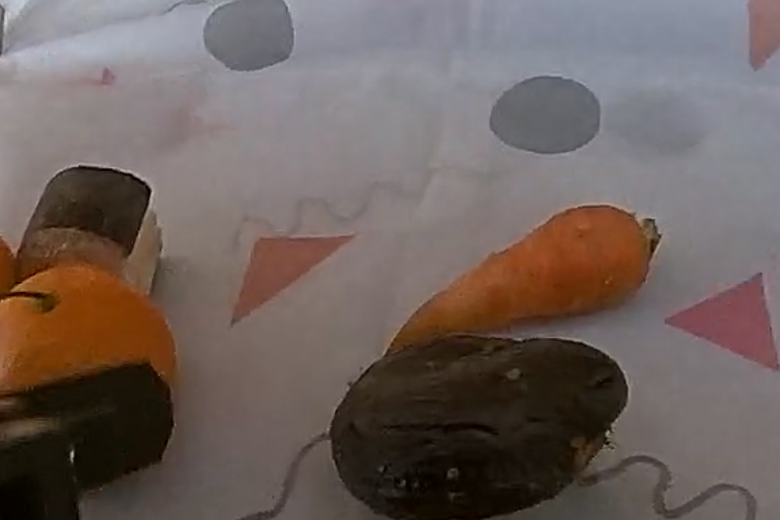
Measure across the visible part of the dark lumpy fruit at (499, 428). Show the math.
True size ≈ 4.3 cm
Opposite edges: (331, 428), (608, 428)
Size in the image = 608 - 331 = 277 px
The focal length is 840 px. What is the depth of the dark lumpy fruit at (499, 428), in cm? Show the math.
Depth = focal length * true size / size in the image = 840 * 4.3 / 277 = 13.0 cm
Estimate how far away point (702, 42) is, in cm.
22.5
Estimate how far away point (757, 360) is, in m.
0.16
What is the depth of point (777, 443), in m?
0.15
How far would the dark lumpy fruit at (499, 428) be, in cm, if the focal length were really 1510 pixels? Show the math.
Depth = focal length * true size / size in the image = 1510 * 4.3 / 277 = 23.4 cm
